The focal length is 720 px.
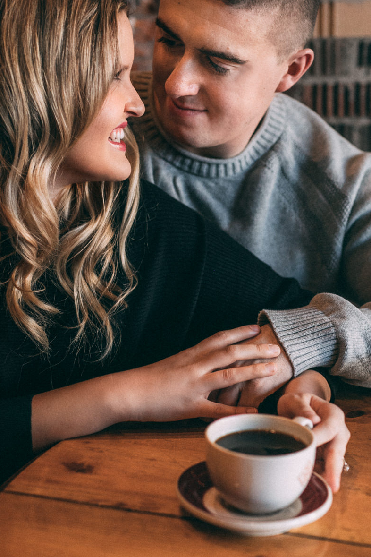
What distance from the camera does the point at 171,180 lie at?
151 cm

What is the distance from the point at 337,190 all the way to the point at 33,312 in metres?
0.70

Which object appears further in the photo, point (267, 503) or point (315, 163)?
point (315, 163)

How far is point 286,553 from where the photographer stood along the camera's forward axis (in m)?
0.71

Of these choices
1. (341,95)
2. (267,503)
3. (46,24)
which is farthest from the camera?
(341,95)

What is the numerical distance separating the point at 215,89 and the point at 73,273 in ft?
1.55

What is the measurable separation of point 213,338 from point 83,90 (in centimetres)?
44

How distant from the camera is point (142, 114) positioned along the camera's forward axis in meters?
1.23

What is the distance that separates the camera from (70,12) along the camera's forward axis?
1.09 m

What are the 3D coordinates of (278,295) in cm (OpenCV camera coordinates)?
(16, 3, 124)

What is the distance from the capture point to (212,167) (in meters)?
1.52

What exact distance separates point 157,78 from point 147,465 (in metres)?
0.85

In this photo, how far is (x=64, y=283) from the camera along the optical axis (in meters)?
1.16

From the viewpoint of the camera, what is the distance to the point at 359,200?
149cm

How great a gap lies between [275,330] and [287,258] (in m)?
0.52

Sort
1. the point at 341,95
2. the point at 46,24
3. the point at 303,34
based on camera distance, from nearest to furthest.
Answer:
the point at 46,24 → the point at 303,34 → the point at 341,95

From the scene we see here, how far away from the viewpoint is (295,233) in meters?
1.56

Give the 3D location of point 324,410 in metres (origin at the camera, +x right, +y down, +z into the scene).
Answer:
(0.17, 0.16, 0.92)

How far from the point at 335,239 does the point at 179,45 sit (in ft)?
1.67

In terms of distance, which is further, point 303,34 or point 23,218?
point 303,34

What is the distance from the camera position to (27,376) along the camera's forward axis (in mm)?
1166

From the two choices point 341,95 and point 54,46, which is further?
point 341,95

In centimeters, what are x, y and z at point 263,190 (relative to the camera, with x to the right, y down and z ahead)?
(17, -19, 152)
